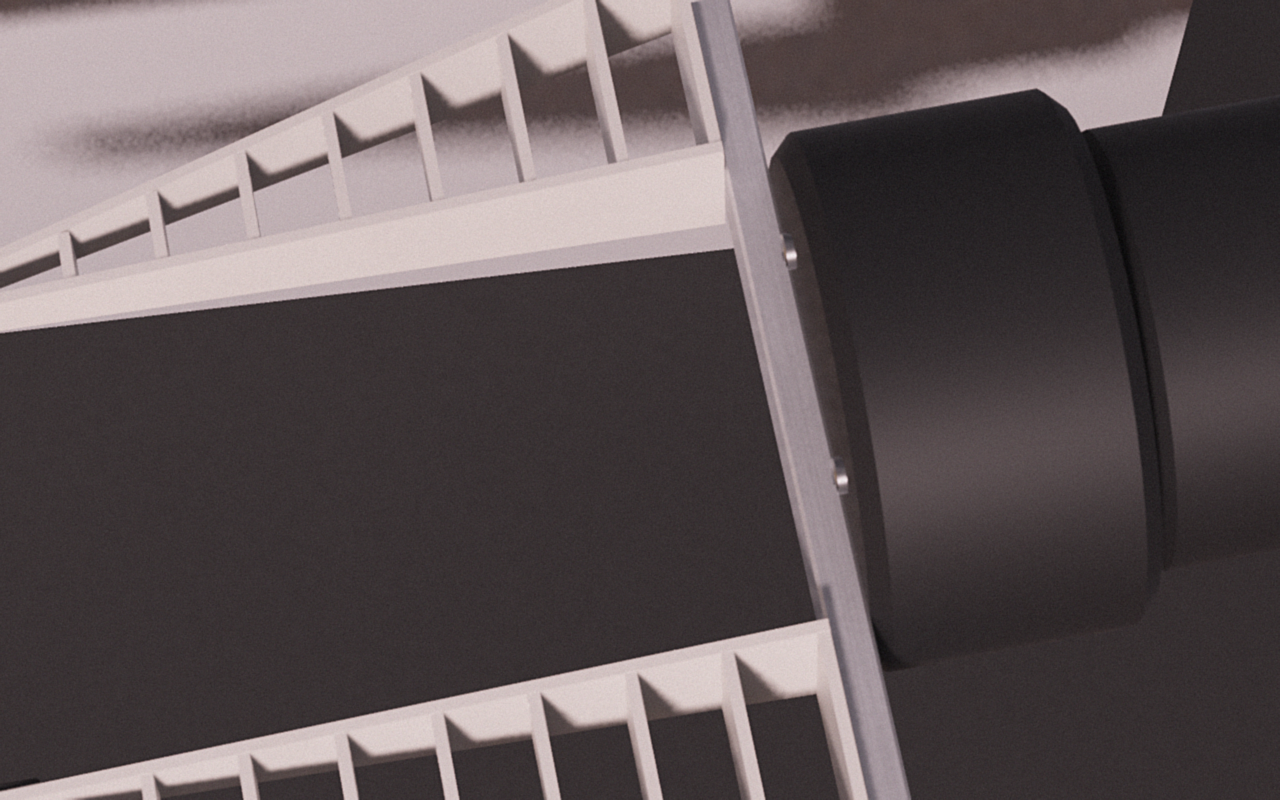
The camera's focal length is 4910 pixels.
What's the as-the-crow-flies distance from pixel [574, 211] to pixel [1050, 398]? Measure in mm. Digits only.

83

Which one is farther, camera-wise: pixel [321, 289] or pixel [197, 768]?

pixel [321, 289]

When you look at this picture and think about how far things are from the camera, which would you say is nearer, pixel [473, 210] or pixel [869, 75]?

pixel [473, 210]

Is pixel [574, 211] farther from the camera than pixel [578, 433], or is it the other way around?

pixel [578, 433]

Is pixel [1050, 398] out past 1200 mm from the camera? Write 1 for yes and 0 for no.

0

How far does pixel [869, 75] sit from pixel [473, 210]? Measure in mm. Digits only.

163

